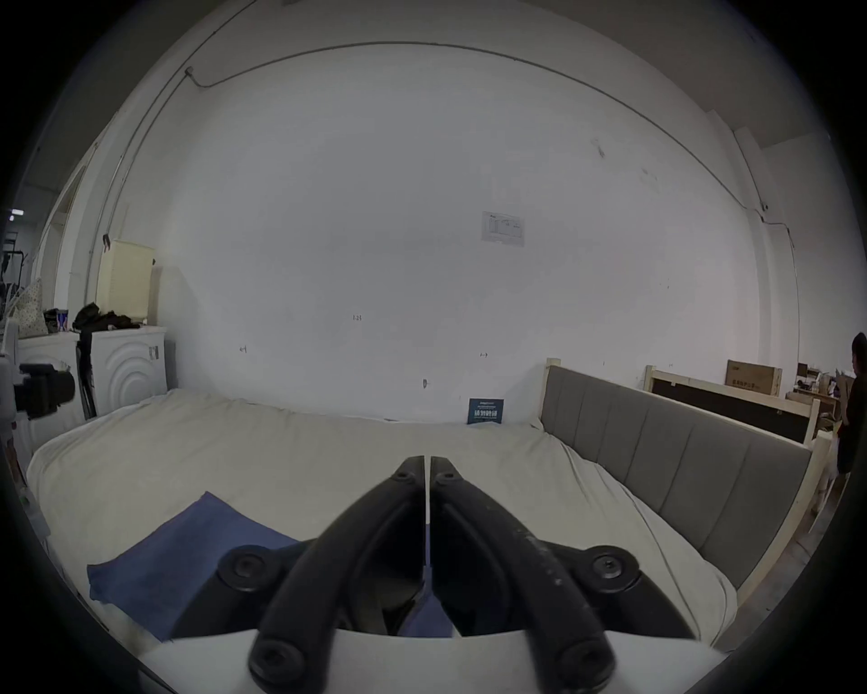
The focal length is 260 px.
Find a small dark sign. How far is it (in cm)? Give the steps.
Pixel: (483, 410)
Opposite edges: (468, 411), (502, 412)
Apparent size = √((502 - 468)² + (412 - 411)²) = 34 px
Physical size ≈ 17.4 cm
Depth = focal length · physical size / apparent size = 260 · 17.4 / 34 = 133.1 cm
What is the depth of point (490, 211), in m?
1.169
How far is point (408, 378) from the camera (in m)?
1.198
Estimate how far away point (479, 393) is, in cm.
123.1
